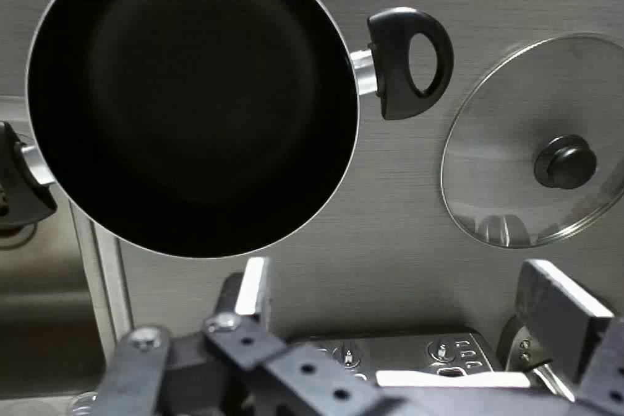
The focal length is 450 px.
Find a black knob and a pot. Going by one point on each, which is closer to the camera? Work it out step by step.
Black knob: at (565, 166), depth ≈ 48.0 cm
Pot: at (191, 95), depth ≈ 42.6 cm
Comparison: 42.6 < 48.0
Closer to the camera: pot
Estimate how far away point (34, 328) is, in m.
0.728
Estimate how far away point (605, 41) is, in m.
0.456
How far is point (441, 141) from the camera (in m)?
0.491
